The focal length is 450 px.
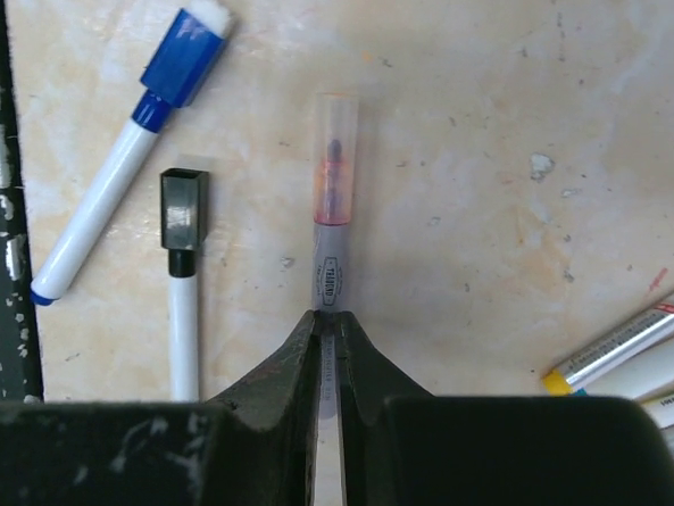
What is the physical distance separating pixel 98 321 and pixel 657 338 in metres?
0.20

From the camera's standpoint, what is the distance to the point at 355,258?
155 mm

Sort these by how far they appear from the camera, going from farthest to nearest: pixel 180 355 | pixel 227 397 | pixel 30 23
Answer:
pixel 180 355 → pixel 30 23 → pixel 227 397

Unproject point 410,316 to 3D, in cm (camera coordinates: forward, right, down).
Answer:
(16.4, 2.7, 2.3)

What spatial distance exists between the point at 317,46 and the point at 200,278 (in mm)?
84

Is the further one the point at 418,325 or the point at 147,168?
the point at 418,325

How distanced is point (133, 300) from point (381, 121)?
0.10 meters

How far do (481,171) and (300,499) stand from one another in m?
0.11

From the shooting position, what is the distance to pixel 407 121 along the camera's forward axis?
13.9 centimetres

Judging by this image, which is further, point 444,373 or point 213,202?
point 444,373

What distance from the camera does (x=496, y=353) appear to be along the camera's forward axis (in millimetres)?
171

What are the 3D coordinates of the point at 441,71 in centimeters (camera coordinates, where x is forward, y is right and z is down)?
(13.5, 3.2, -5.5)

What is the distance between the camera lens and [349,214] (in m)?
0.15

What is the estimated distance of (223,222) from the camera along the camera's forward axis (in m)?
0.15

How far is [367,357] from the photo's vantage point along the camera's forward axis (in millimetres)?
98

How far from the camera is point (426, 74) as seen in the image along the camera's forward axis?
0.14 meters

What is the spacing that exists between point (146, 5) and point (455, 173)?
0.10m

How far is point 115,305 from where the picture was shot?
156 mm

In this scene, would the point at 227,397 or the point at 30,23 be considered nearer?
the point at 227,397

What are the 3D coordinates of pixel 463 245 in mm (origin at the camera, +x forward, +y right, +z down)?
(155, 44, -3)

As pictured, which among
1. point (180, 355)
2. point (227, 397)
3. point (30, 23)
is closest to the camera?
point (227, 397)

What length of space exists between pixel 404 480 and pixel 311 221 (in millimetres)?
121

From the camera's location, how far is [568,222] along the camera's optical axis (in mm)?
154
